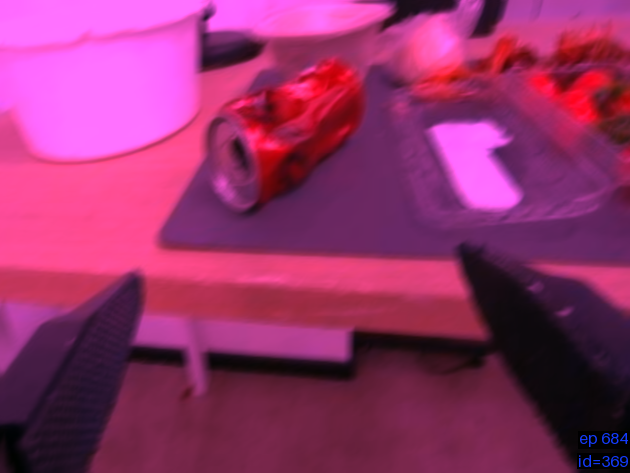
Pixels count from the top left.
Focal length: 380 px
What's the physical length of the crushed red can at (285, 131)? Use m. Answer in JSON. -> {"answer_m": 0.141}
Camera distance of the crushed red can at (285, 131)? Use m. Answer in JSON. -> {"answer_m": 0.275}
